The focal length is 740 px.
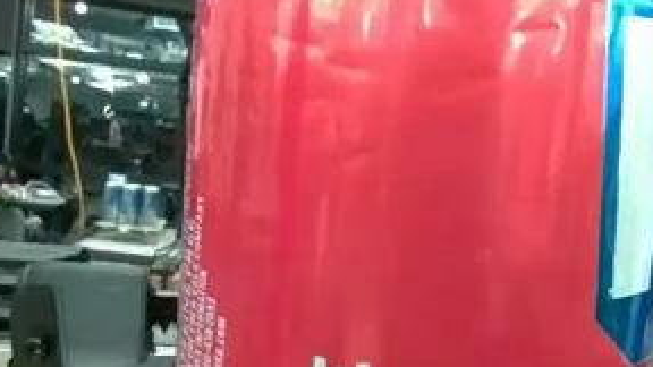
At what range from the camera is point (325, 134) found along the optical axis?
2.99 inches

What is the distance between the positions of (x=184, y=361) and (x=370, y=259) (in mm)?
30

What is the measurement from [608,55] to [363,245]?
0.101ft

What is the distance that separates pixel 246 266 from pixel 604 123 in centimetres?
4.0

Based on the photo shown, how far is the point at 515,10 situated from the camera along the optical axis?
0.073 meters

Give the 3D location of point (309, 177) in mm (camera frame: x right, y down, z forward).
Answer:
(-2, 0, 77)

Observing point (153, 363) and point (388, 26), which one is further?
point (153, 363)

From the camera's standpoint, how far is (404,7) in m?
0.073

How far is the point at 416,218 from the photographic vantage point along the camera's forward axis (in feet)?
0.242

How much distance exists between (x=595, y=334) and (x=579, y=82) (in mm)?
27

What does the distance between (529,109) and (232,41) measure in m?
0.033

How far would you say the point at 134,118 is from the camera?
12.137 feet

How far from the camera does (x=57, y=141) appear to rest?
11.982 feet

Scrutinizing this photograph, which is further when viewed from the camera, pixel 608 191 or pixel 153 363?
pixel 153 363

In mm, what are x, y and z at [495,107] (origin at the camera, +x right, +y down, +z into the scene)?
(16, -7, 73)

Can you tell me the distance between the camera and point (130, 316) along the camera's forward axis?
7.27 inches

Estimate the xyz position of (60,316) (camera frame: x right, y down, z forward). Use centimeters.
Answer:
(-6.8, 3.4, 18.4)

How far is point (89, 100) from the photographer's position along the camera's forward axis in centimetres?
370.2

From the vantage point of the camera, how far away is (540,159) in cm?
7.3

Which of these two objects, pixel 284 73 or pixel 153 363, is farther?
pixel 153 363
